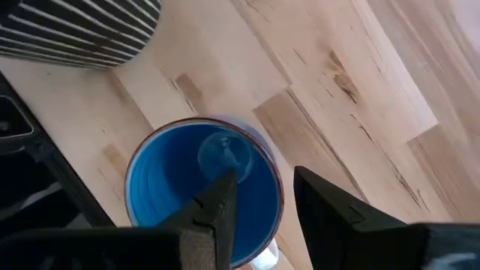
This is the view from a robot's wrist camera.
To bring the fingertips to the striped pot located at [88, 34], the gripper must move 11.1cm left, 6.3cm up and 7.3cm forward.
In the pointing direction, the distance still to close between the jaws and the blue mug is 10.8cm.
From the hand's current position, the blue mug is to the left.
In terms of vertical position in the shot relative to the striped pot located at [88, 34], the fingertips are further down.
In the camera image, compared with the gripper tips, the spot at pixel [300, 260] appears lower.
